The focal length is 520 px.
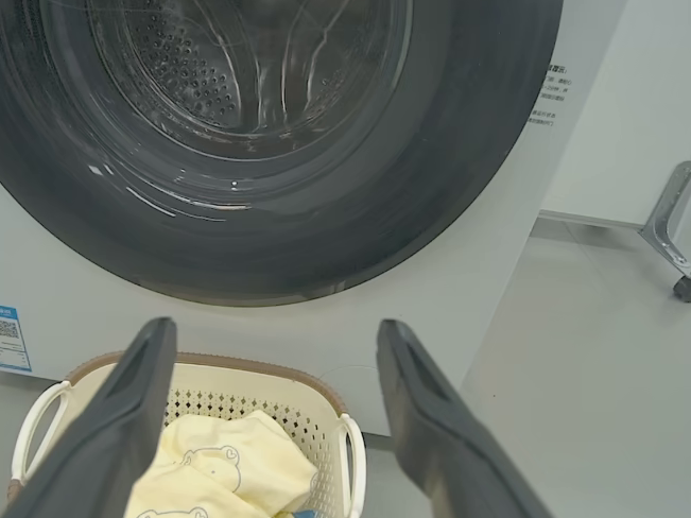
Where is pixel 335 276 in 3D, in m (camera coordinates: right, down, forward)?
(-0.010, 0.016, 0.468)

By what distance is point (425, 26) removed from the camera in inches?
15.36

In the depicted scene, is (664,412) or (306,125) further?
(664,412)

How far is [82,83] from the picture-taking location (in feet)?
1.413

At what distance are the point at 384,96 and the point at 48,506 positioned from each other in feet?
1.352

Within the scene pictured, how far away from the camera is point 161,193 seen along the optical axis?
1.514 ft

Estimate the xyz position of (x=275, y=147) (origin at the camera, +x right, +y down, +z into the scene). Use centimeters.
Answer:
(-6.7, -10.5, 49.0)

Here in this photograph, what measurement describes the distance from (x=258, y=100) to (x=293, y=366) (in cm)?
28.9

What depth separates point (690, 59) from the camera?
105.6 cm

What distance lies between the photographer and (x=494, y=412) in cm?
76.2

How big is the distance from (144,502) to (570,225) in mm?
1190

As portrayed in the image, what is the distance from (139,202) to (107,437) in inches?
16.37

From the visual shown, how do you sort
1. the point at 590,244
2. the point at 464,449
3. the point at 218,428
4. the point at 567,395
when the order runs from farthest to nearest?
the point at 590,244, the point at 567,395, the point at 218,428, the point at 464,449

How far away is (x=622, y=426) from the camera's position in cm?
79.5

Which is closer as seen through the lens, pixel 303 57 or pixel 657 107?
pixel 303 57

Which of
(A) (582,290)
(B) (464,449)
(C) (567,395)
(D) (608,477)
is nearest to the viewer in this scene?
(B) (464,449)

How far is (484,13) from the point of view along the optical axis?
14.49 inches

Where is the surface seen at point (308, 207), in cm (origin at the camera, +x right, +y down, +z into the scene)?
(-3.3, -4.5, 45.8)

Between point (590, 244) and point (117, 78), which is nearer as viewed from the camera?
point (117, 78)

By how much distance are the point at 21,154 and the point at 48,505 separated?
0.452 meters

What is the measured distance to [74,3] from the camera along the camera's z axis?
1.322ft

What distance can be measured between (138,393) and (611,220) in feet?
4.310

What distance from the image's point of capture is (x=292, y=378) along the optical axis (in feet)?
1.810
